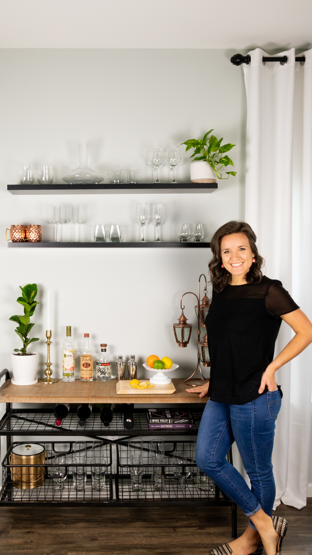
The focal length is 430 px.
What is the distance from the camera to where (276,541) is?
6.83 feet

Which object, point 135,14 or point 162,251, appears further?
point 162,251

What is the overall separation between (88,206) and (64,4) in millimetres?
1084

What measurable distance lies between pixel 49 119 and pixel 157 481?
7.43 feet

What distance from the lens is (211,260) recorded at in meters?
2.23

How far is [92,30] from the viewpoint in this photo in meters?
2.50

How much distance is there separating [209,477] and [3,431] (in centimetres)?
114

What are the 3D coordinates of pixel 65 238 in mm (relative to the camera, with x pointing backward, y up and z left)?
(-2753, 250, 576)

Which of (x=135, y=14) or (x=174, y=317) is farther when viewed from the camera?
(x=174, y=317)

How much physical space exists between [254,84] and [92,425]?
2261mm

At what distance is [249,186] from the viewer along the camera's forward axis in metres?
2.65

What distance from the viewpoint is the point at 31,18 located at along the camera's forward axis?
2361mm

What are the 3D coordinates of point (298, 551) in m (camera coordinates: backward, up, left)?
(-2.26, -1.43, -0.75)

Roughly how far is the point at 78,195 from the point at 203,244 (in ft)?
2.80

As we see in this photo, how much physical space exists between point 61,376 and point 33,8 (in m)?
2.11

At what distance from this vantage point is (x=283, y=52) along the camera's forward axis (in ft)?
8.75

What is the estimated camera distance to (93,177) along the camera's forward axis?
258 centimetres

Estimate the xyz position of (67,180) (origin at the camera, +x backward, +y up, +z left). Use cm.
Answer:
(-259, 58, 53)

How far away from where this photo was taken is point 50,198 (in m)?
2.74

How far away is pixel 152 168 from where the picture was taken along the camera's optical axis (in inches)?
106
